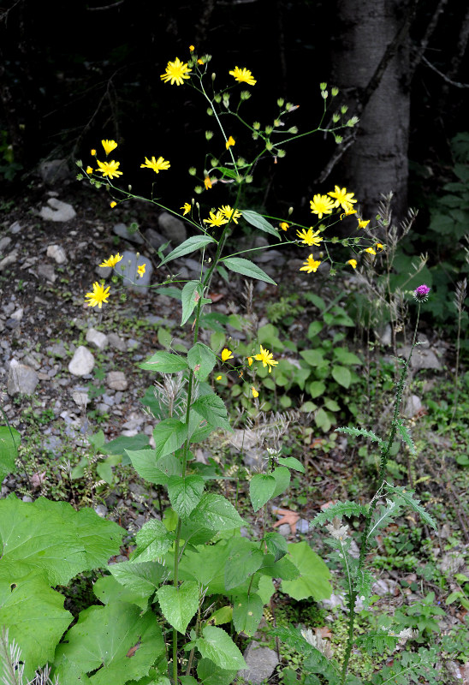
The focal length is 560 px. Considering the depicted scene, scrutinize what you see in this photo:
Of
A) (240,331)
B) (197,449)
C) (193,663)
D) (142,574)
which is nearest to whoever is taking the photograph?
(142,574)

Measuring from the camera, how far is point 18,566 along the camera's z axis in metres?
1.92

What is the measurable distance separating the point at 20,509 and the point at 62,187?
105 inches

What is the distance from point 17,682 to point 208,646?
2.44 feet

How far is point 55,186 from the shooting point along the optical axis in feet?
13.3

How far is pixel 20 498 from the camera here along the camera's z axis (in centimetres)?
250

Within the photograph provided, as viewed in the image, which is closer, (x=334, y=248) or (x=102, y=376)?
(x=102, y=376)

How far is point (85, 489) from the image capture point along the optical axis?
252 cm

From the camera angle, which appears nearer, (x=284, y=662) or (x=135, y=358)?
(x=284, y=662)

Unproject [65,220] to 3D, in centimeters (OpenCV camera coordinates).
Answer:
(-116, -84, 388)

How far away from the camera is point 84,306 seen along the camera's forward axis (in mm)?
3492

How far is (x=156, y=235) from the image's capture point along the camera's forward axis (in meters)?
4.01

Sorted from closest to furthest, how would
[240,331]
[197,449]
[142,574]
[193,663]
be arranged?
[142,574] < [193,663] < [197,449] < [240,331]

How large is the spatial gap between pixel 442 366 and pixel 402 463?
950 millimetres

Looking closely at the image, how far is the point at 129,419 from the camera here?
3.10 m

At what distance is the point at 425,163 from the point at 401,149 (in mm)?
1150

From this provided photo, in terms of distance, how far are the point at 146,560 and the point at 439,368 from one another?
8.96 feet

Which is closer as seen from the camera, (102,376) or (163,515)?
(163,515)

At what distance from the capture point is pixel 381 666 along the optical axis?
229 centimetres

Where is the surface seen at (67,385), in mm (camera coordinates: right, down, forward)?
(-924, 239, 3119)

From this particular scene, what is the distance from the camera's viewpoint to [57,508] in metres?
2.20

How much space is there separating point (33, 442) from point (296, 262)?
2.32 meters

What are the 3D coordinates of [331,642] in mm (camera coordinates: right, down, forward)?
(403, 1246, 2346)
